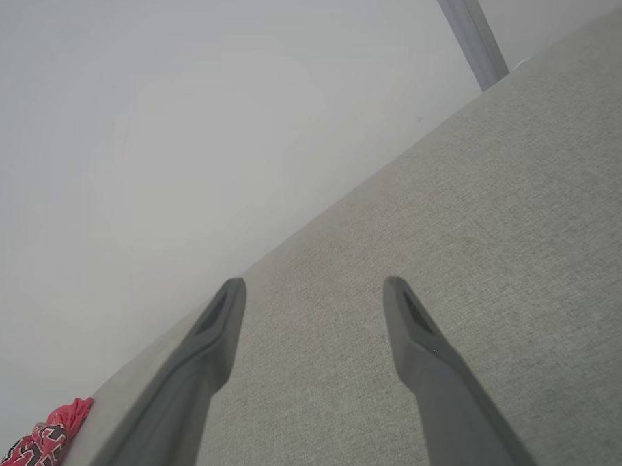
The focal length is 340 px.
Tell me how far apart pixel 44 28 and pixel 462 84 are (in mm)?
631

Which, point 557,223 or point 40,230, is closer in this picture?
point 557,223

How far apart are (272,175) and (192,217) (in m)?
0.17

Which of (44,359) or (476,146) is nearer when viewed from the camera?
(476,146)

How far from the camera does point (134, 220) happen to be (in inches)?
24.20

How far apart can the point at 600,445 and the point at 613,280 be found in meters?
0.08

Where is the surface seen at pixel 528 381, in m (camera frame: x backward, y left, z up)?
(-0.166, -0.107, -0.073)

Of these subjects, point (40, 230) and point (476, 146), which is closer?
point (476, 146)

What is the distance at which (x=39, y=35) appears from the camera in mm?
456

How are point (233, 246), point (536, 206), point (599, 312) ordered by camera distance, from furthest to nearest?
point (233, 246) → point (536, 206) → point (599, 312)

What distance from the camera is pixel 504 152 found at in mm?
285

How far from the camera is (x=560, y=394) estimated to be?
0.15 m

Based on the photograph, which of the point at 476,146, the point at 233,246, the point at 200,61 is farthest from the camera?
the point at 233,246

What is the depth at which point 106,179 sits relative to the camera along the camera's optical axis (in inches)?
22.54

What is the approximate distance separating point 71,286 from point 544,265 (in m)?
0.79

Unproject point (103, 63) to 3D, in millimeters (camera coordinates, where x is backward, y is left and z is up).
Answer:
(-484, 307, 252)

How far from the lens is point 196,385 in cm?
7.5

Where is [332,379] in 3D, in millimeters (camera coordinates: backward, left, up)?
(-242, -16, -104)

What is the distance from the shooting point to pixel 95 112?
20.34 inches

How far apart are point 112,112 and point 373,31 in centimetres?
42.2

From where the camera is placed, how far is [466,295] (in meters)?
0.21

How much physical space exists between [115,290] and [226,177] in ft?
1.15

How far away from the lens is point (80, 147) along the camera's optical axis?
54.2 centimetres
